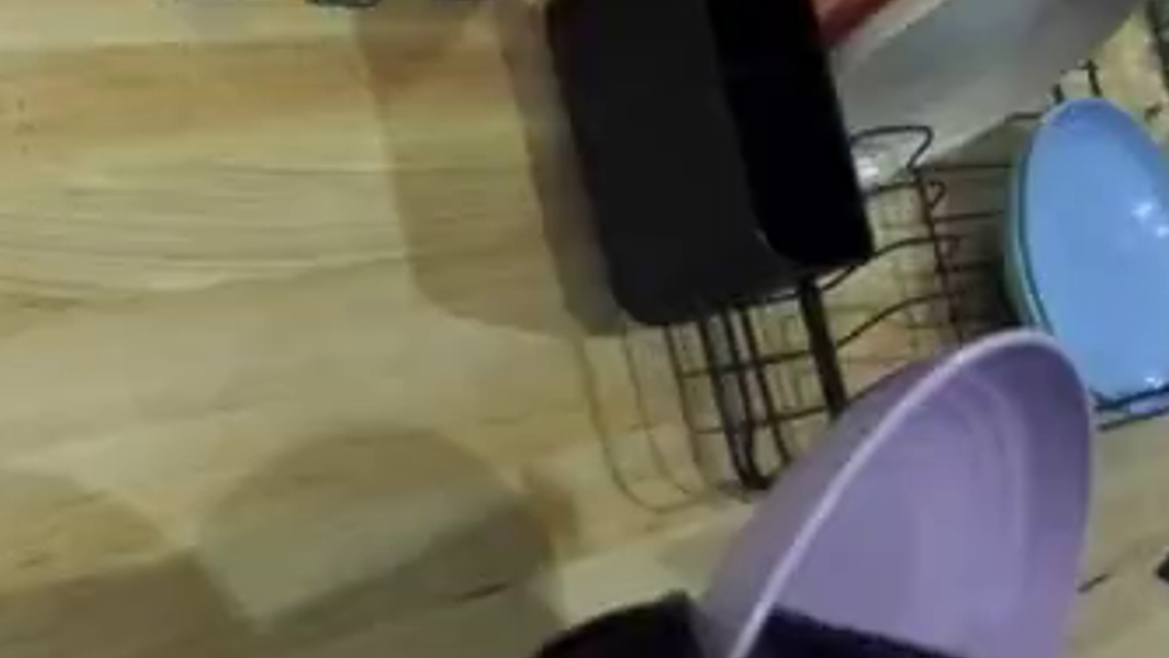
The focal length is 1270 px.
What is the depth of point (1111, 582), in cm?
72.7
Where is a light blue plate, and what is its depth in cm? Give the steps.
Pixel: (1104, 229)
Opposite edges: (1107, 103), (1107, 397)
Span in pixels = 397 − 103 = 294 px
Actual span ≈ 16.4 cm
Depth = focal length × actual span ÷ span in pixels = 1270 × 16.4 ÷ 294 = 70.8 cm
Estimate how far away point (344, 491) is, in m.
0.485
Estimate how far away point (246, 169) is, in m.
0.482
